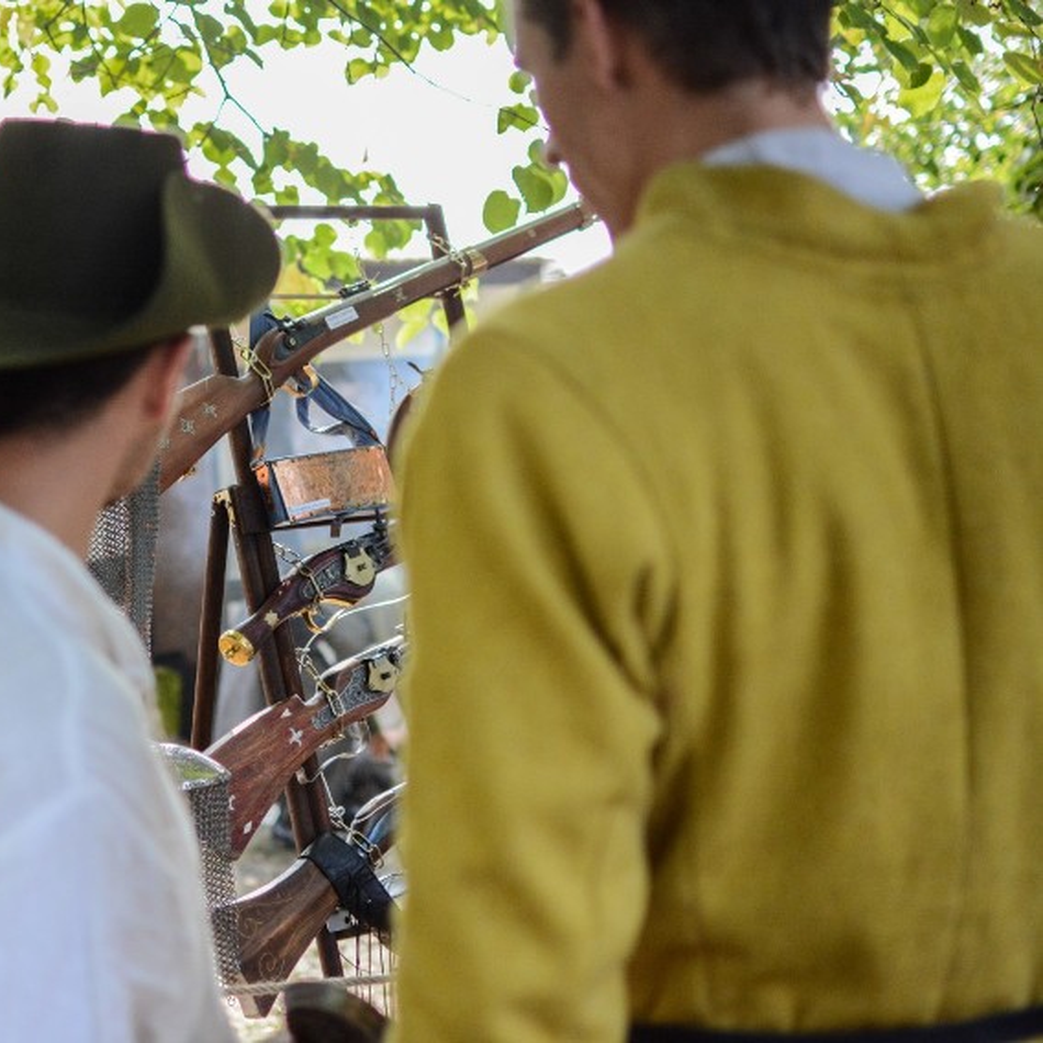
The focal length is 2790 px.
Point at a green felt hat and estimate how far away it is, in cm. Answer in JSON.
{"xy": [50, 263], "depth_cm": 196.7}
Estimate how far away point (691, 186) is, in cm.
178.1
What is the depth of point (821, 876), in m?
1.734
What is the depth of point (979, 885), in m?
1.755
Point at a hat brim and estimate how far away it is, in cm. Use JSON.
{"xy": [21, 333], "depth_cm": 191.2}
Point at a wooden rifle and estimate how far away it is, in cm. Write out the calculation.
Position in the image: (331, 329)
Endpoints: (162, 458), (577, 204)
Apparent span = √((577 − 162)² + (458 − 204)²) = 487 px
Real span ≈ 64.6 cm
Distance = focal length × real span ÷ apparent span = 2790 × 64.6 ÷ 487 = 370.1 cm
